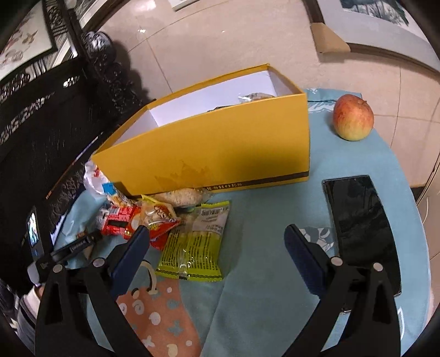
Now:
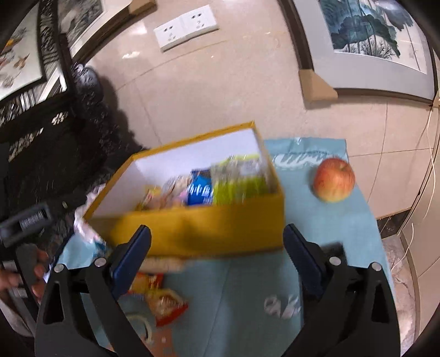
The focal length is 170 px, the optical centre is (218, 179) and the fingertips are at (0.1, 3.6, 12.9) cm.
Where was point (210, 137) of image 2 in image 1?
[224, 78]
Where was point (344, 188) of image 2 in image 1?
[364, 121]
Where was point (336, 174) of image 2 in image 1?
[355, 106]
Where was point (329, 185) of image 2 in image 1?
[349, 116]
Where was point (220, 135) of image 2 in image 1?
[234, 77]
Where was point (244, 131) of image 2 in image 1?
[258, 72]
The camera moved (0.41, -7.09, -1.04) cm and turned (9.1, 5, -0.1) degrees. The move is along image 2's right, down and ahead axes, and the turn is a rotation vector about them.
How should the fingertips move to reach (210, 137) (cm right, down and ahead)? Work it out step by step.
Match in image 1: (224, 78)
Lens distortion: too large to triangulate
Depth by eye ≈ 35.8 cm
Right of the camera ≈ -1.6 cm
Down from the camera ≈ -9.2 cm
From the fingertips = (right, down, depth) - fingertips = (-1.6, -9.2, 35.8) - (0.1, 3.6, 12.9) = (-1.7, -12.8, 22.9) cm
Is that point where the fingertips would close? no
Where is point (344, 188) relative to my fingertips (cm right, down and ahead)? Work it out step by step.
Match in image 1: (364, 121)
Lens distortion: too large to triangulate
Depth by eye ≈ 21.3 cm
Right of the camera ≈ 19.9 cm
Down from the camera ≈ 1.4 cm
From the fingertips = (right, down, depth) - fingertips = (19.9, 1.4, 21.3) - (0.1, 3.6, 12.9) = (19.8, -2.2, 8.4) cm
Is that point where the fingertips would close? no
